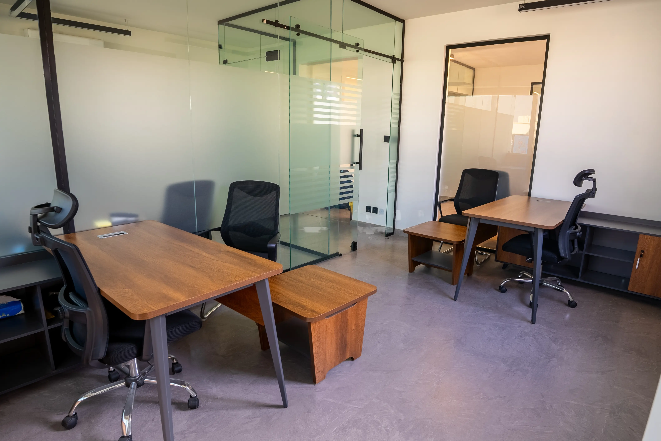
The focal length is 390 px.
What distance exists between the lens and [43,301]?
7.55 ft

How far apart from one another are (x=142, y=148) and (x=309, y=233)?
2.04 metres

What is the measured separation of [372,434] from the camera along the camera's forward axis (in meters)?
2.02

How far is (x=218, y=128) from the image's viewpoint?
3438 millimetres

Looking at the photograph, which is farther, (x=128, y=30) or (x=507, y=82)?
(x=507, y=82)

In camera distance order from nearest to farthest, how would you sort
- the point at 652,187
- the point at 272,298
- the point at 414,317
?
the point at 272,298
the point at 414,317
the point at 652,187

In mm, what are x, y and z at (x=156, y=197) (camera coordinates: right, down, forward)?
(-1401, -184, 3133)

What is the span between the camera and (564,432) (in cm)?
206

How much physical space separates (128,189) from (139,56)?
97cm

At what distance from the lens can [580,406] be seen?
7.46 feet

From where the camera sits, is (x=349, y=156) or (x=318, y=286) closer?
(x=318, y=286)

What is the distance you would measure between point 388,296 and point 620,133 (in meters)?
2.97

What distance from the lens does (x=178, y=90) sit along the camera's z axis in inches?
122

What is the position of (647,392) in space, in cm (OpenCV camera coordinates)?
(195, 106, 240)

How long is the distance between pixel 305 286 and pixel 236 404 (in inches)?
32.8

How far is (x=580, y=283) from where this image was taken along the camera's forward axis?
4.15 m

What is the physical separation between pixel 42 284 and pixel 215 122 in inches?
71.3

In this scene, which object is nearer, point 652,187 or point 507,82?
point 652,187

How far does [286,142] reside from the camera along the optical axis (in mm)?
4016

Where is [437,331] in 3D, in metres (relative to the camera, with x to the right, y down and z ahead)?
(0.85, 0.89, 3.11)

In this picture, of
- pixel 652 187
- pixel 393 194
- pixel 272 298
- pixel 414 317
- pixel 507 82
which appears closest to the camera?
pixel 272 298

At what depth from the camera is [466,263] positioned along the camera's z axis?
364 centimetres

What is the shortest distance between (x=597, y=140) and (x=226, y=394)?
440 centimetres
